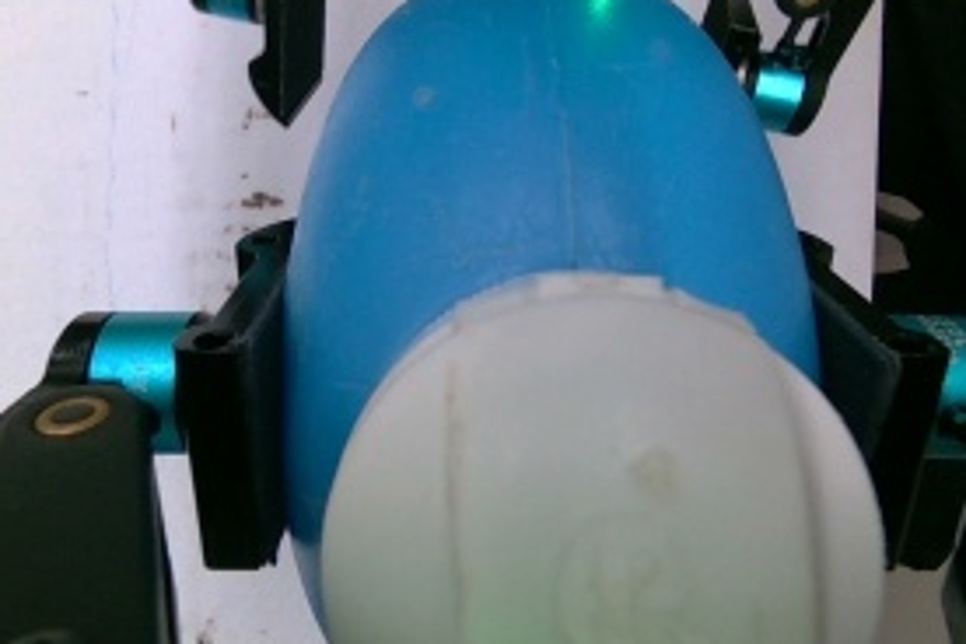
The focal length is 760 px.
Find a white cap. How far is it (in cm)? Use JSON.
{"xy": [600, 519], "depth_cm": 5.3}
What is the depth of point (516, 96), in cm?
8.0
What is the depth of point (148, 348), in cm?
8.6
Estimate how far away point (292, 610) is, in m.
0.304
